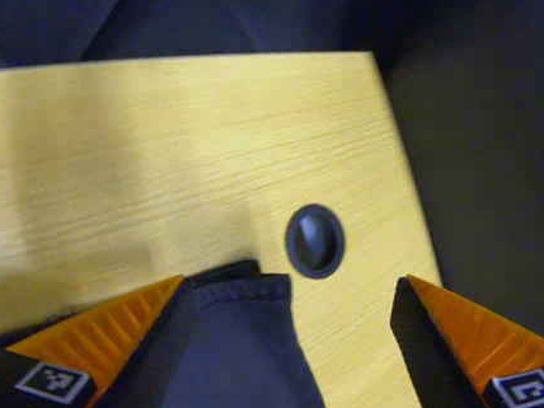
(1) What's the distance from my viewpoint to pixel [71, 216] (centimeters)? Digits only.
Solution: 17.8
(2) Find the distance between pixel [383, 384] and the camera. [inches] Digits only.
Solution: 11.8
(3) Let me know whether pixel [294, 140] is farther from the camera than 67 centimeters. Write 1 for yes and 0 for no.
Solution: 0
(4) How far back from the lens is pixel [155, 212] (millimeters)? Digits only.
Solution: 206
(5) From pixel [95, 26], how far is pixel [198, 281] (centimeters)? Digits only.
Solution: 46.6
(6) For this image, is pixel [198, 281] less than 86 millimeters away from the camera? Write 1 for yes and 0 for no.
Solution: 0
